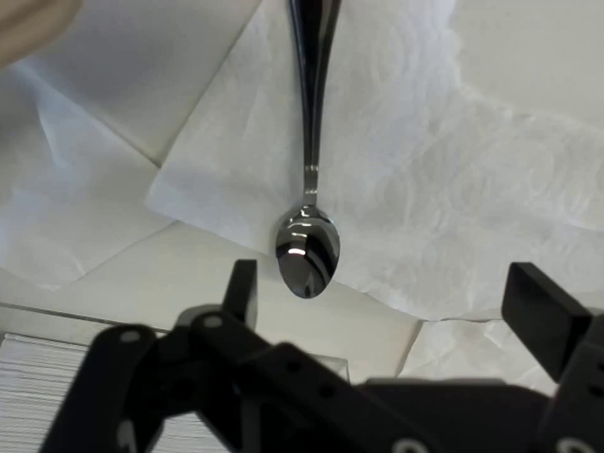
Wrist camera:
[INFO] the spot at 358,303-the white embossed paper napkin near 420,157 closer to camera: The white embossed paper napkin near 420,157
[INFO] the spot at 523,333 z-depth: 14.8 centimeters
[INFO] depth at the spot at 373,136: 20.8 centimeters
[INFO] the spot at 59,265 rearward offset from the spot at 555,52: 7.1 centimeters
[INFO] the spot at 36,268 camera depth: 25.7 centimeters
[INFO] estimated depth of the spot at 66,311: 28.8 centimeters
